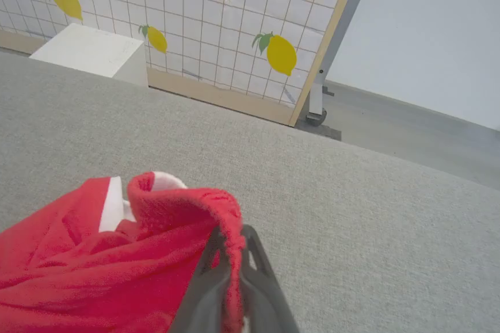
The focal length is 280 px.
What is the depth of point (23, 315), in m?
0.146
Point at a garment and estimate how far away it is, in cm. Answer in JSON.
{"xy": [27, 311], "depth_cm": 14.7}
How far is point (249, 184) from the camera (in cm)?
25.9
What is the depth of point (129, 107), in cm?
30.0
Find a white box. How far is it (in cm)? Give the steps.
Location: (90, 52)
Endpoints: (50, 40), (146, 64)
Apparent size = sqrt((146 - 50)^2 + (64 - 40)^2) = 99 px
True size: about 24.8 cm
Distance from the camera = focal length * true size / apparent size = 280 * 24.8 / 99 = 70.1 cm
